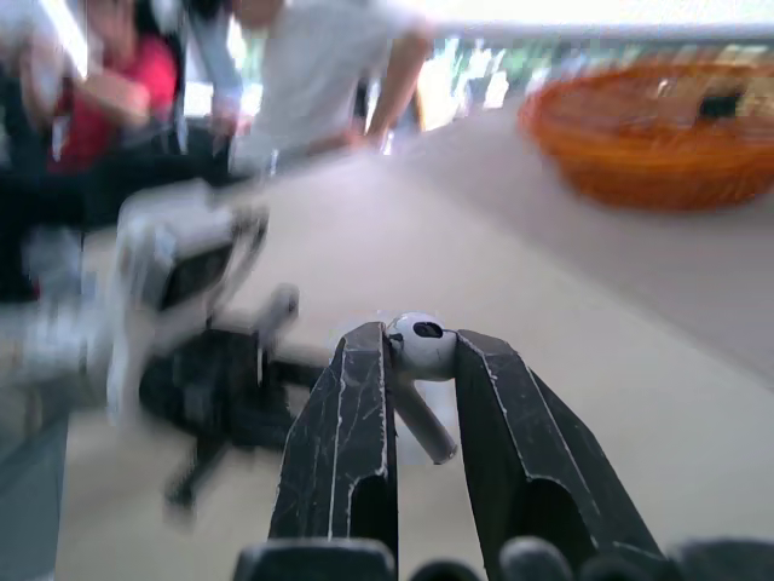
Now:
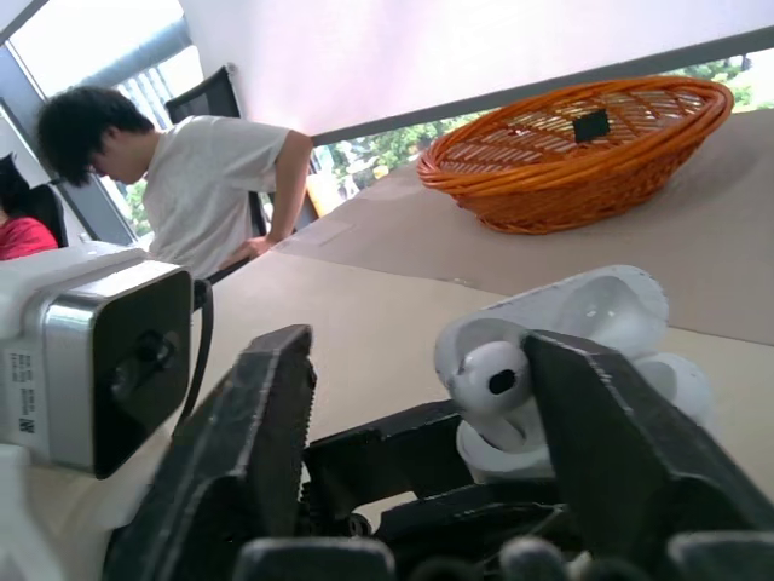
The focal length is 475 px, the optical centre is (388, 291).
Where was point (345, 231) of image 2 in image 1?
[435, 148]
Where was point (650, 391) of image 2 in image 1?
[529, 389]
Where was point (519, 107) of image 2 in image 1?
[650, 65]
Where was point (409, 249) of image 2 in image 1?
[486, 186]
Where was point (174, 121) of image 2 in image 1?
out of view
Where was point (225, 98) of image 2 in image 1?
out of view
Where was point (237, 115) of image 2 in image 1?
out of view
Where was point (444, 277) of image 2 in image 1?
[507, 224]
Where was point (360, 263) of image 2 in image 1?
[438, 185]
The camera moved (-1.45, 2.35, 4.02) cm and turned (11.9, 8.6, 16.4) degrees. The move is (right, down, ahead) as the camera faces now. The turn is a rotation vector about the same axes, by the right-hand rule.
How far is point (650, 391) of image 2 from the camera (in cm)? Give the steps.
Same point in image 1: (529, 389)
Lens distortion: small
Without the rotation = (529, 389) rotated by (-11.9, -8.6, -16.4) degrees = (497, 455)
Disparity in x = 497 - 650 = -153 px
Pixels from centre = 497 - 388 = 109 px
Depth = (focal length · move right - pixels from centre · move ahead) / disparity = (475 · (-1.45) - 109 · 4.02) / (-153) = (-688.75 - 438.18) / (-153) = -1126.93 / (-153) = 7.4 cm
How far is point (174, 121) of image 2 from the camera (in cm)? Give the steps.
Same point in image 1: out of view, so can't triangulate
Depth ≈ 122.2 cm
